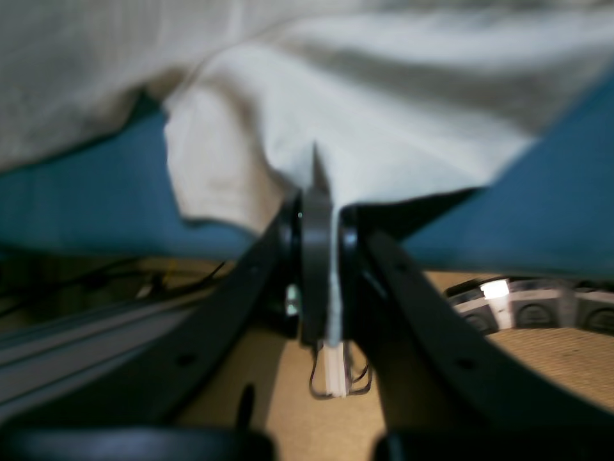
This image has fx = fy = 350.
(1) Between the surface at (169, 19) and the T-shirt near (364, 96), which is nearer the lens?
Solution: the T-shirt near (364, 96)
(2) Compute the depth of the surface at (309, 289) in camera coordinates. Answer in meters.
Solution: 0.096 meters
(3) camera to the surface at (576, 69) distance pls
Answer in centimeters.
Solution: 12.2 centimeters
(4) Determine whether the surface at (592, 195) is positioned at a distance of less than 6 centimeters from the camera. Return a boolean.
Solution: false
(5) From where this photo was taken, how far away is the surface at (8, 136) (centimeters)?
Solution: 32.3 centimeters
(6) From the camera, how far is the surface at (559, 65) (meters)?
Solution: 0.124 meters
